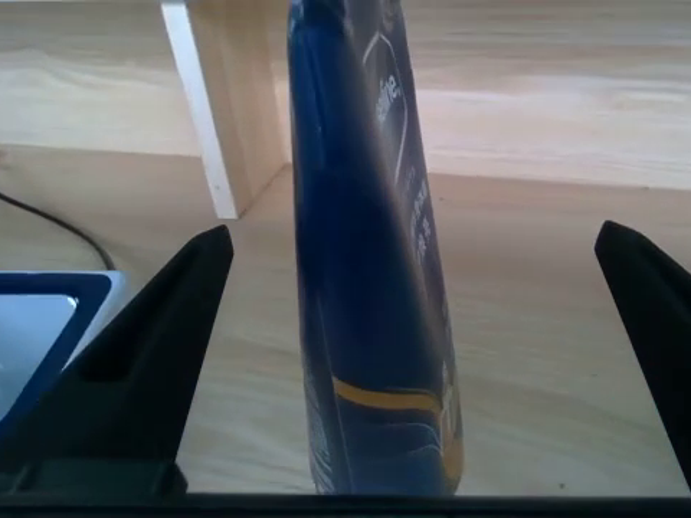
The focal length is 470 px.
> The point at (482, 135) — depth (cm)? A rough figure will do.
39 cm.
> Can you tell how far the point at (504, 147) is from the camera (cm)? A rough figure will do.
39 cm.
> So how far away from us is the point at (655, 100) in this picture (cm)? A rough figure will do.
34 cm.
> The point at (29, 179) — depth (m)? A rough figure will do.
0.48 m.
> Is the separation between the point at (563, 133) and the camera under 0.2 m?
No.
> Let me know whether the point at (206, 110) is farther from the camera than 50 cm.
No.
